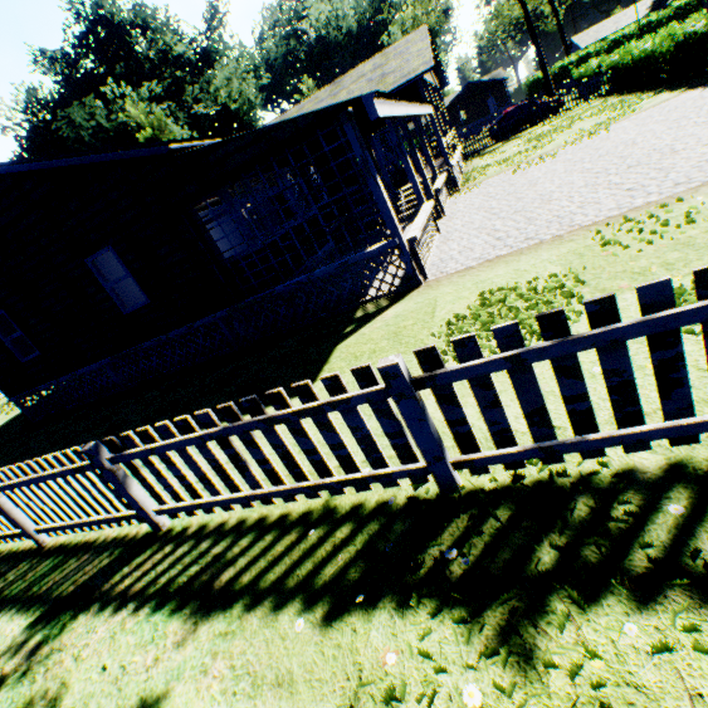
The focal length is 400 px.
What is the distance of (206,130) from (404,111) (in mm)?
46853

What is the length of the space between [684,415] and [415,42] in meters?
19.7

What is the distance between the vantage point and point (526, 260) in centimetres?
678

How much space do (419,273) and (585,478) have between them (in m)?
5.96

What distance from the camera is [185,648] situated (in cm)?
327

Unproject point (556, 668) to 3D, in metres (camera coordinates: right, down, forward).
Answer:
(1.03, 1.58, 2.08)

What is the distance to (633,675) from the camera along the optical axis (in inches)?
75.8

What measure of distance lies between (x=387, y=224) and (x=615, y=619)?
688 cm

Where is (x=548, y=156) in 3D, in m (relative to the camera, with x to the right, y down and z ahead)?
(7.10, -7.20, 14.14)

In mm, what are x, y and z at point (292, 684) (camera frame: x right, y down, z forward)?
(-383, 2076, 2643)

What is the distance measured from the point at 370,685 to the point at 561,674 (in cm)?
106

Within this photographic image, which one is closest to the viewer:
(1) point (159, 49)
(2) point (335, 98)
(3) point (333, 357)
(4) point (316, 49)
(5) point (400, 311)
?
(3) point (333, 357)

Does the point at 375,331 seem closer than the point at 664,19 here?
Yes

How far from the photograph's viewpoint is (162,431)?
402 centimetres

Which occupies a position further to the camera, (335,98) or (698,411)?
(335,98)

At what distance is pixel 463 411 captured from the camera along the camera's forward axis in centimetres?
298

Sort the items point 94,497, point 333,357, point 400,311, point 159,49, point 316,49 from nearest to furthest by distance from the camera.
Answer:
point 94,497 → point 333,357 → point 400,311 → point 159,49 → point 316,49

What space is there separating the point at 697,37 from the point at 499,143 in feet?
41.8

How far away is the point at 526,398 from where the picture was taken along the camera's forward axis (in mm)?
2786

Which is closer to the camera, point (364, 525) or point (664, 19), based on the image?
point (364, 525)

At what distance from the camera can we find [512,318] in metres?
5.20

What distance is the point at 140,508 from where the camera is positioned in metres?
4.69

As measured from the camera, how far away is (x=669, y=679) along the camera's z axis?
1.86 metres
